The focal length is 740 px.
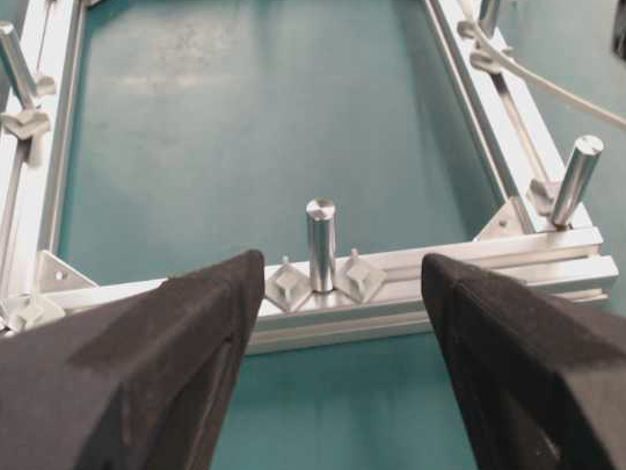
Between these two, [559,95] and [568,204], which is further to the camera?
[559,95]

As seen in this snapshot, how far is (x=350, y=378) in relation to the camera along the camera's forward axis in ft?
1.140

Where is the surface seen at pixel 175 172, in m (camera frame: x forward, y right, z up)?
(0.439, -0.082, 0.037)

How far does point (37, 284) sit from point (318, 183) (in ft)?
0.538

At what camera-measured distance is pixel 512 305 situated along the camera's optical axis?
109mm

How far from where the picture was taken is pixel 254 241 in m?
0.403

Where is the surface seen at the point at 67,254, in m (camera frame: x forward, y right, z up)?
(0.399, -0.132, -0.011)

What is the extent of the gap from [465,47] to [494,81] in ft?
0.110

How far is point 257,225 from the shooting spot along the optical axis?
411 mm

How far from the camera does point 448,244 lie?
36.3 cm

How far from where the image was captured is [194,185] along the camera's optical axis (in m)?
0.432

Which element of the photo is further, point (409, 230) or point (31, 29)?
point (31, 29)

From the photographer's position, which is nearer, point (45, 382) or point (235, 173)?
point (45, 382)

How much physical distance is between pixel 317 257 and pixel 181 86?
0.217 m

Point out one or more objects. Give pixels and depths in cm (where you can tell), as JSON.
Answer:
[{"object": "pin", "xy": [321, 244], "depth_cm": 31.8}, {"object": "cable", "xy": [588, 103]}]

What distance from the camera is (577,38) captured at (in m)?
0.519

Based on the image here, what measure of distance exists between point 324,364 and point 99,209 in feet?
0.535

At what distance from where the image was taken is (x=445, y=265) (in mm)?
144
